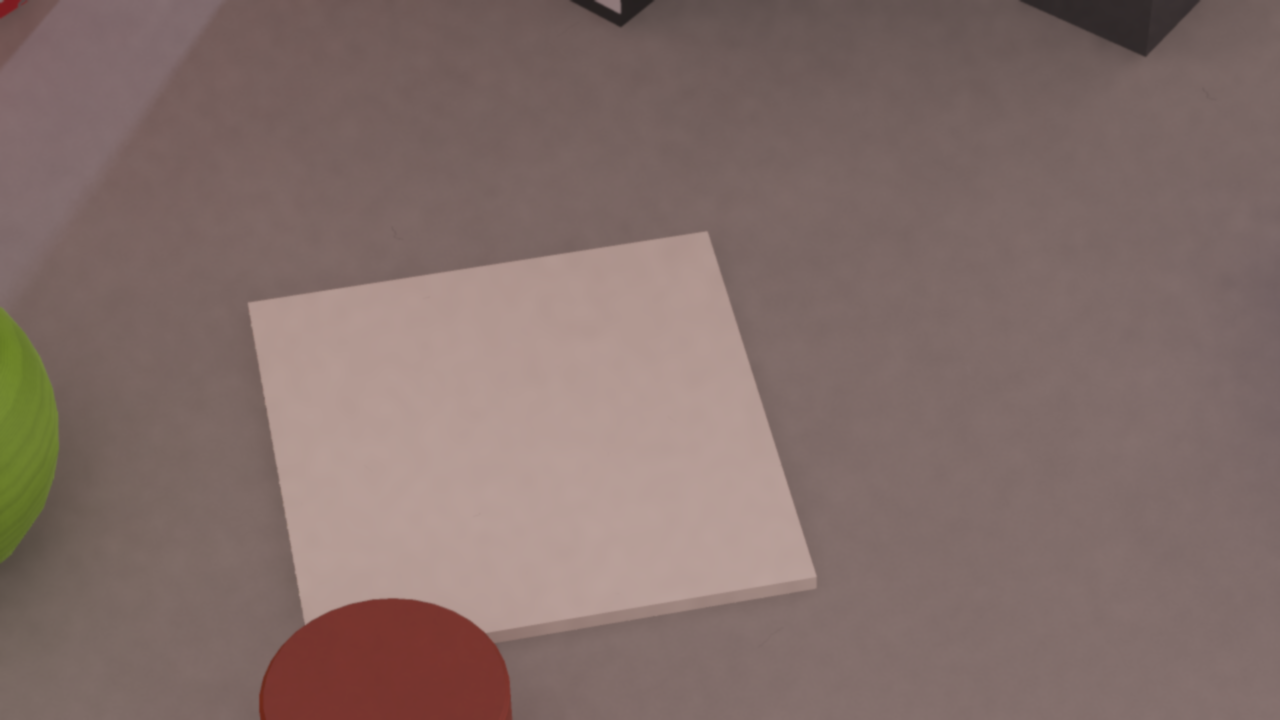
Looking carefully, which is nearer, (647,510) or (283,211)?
(647,510)

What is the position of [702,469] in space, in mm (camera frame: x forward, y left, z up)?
(737, -13, -24)

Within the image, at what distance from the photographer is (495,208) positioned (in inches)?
31.51

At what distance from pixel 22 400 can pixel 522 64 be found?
7.46 inches

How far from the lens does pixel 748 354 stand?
0.77 meters

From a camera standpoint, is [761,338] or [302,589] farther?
[761,338]

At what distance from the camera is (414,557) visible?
2.367 ft

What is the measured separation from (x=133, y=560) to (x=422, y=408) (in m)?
0.07

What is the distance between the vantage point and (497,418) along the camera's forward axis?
0.75 metres

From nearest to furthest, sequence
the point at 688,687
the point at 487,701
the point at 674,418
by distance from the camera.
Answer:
the point at 487,701 → the point at 688,687 → the point at 674,418

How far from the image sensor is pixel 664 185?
0.81 m

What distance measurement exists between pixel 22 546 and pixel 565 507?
0.381 feet

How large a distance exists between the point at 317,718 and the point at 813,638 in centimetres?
11.7

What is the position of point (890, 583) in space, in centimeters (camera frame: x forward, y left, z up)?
(71.9, -5.3, -4.7)

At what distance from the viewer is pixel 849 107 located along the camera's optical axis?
0.82 metres

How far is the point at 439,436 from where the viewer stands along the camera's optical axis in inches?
29.35

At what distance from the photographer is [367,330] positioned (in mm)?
768

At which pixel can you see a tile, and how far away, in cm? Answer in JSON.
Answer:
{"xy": [529, 442], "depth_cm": 74.4}
